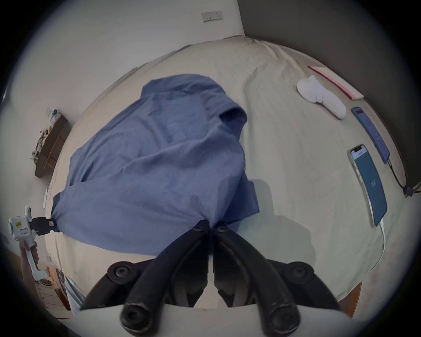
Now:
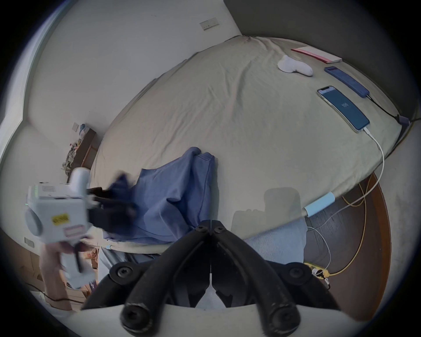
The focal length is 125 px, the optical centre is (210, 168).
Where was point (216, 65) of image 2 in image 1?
[207, 63]
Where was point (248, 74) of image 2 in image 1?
[251, 88]
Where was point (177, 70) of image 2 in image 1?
[160, 62]
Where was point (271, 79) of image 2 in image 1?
[288, 108]
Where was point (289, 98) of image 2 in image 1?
[315, 156]
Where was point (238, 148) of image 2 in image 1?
hidden
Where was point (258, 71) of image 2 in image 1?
[267, 86]
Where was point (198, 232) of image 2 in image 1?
on the gripper
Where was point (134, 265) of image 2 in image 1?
on the gripper
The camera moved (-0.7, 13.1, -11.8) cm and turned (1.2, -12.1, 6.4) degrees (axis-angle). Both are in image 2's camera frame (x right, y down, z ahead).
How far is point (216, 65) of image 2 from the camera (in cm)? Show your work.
Match in image 1: (207, 63)
Lens distortion: too large to triangulate
Depth ≈ 48.8 cm
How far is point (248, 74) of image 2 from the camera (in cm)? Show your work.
Match in image 1: (251, 88)
Lens distortion: too large to triangulate
Depth ≈ 33.4 cm
